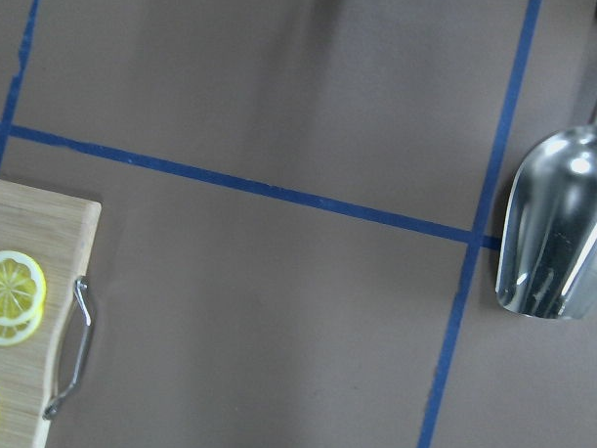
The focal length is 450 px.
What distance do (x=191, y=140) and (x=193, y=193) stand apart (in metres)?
0.044

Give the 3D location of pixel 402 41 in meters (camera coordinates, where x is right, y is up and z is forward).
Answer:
(0.084, 0.148, 0.366)

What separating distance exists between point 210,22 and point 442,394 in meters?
0.356

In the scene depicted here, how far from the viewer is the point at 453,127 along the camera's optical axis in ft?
1.188

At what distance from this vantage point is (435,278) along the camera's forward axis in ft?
1.186

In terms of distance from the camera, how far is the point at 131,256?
0.375 meters

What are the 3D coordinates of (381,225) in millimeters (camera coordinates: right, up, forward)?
(67, -1, 365)

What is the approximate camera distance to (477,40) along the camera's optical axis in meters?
0.362

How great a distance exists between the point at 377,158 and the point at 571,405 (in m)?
0.248

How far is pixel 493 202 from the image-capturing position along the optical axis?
360 millimetres

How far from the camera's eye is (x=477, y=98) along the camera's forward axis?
361 millimetres

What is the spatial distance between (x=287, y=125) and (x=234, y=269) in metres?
0.126

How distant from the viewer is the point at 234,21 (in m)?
0.374

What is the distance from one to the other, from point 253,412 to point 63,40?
0.349 meters

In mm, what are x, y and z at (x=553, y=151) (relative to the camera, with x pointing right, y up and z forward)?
(184, 53, 325)

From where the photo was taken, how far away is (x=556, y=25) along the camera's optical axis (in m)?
0.359

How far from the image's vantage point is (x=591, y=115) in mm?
351

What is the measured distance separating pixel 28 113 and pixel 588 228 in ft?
1.482
